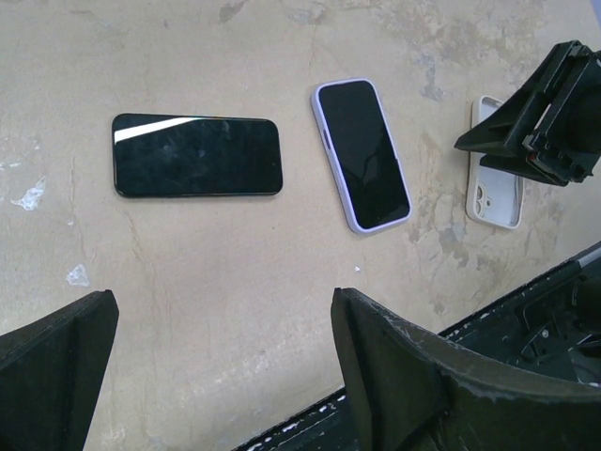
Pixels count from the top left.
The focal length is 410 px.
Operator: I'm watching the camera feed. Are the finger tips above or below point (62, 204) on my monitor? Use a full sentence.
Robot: In the picture, the finger tips are below point (62, 204).
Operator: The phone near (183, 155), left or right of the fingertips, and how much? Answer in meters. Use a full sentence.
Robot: The left-right offset of the phone near (183, 155) with respect to the end effector is 0.045 m to the left.
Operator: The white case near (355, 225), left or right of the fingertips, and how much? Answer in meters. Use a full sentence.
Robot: The left-right offset of the white case near (355, 225) with respect to the end effector is 0.113 m to the right.
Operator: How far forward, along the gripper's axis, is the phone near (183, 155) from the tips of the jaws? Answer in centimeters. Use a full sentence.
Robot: Along where the gripper points, the separation between its tips and the phone near (183, 155) is 19.4 cm.
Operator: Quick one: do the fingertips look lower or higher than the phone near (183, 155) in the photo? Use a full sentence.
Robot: In the photo, the fingertips appear lower than the phone near (183, 155).
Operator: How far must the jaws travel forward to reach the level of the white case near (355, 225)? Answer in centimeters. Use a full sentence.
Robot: Along where the gripper points, the separation between its tips and the white case near (355, 225) is 18.3 cm.
